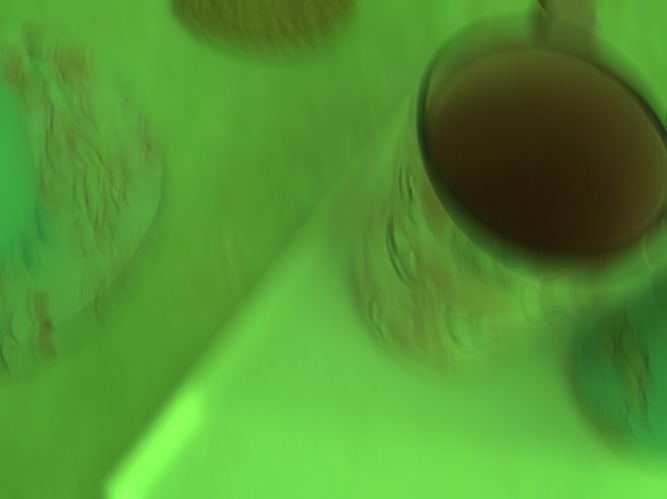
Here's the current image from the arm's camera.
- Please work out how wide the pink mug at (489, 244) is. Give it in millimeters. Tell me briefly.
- The pink mug at (489, 244): about 80 millimeters.
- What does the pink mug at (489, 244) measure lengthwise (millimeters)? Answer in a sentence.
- I'd guess 128 millimeters.
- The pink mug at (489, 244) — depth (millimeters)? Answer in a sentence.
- The camera is 176 millimeters from the pink mug at (489, 244).
